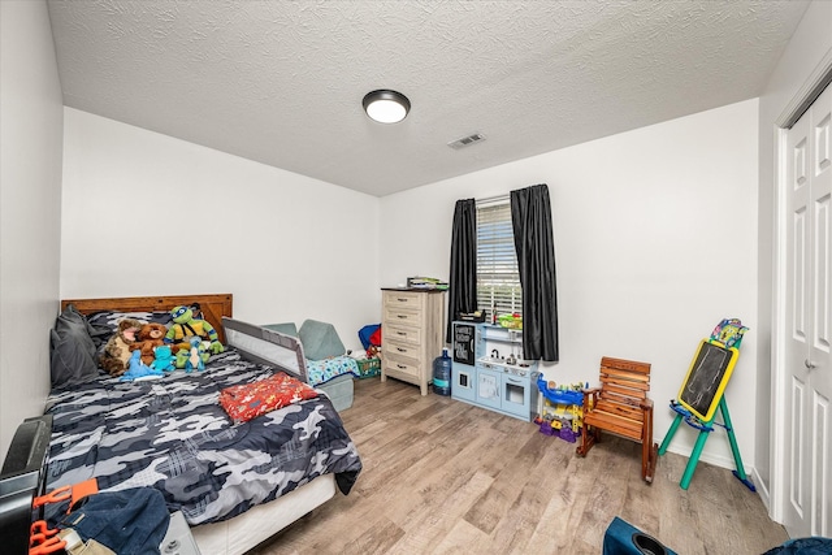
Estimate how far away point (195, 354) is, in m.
2.344
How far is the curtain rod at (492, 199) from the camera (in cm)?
339.3
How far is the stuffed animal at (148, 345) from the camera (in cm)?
233.4
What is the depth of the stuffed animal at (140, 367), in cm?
214.6
